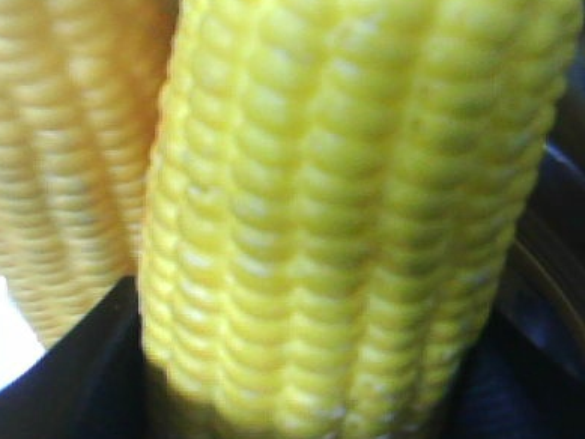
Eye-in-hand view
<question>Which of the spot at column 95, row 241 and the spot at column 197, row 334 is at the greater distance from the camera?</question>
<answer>The spot at column 95, row 241, by depth.</answer>
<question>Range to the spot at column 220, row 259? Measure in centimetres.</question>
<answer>8.5 cm from the camera.</answer>
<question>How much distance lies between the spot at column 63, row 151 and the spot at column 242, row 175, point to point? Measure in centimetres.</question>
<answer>Close to 3.0 cm.</answer>
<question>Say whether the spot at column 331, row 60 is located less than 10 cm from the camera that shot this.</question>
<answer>Yes.</answer>
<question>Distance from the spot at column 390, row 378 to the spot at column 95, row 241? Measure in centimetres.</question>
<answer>I get 4.8 cm.</answer>
